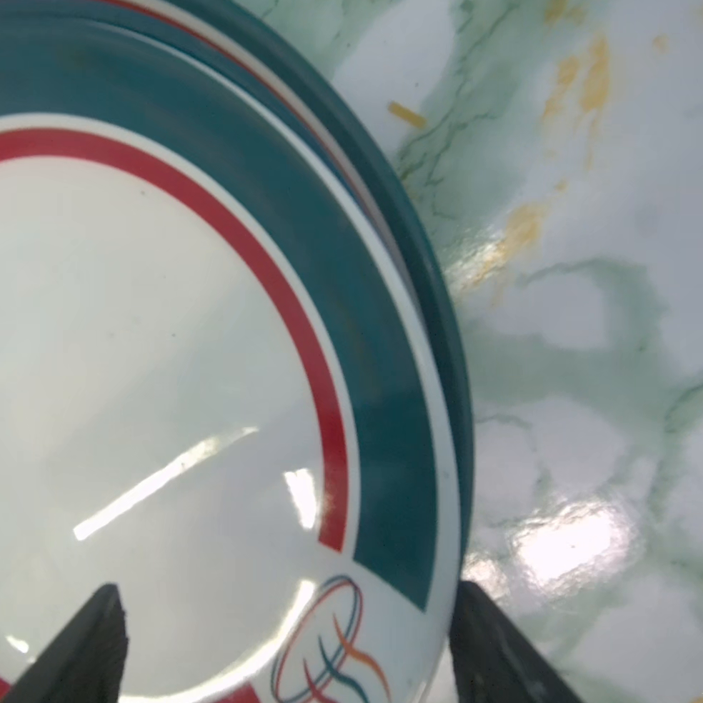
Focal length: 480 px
The plate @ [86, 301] lies at roughly 12.1 cm from the camera.
To point right at the plate, I need to shift 4.9 cm to the left and 4.0 cm up.
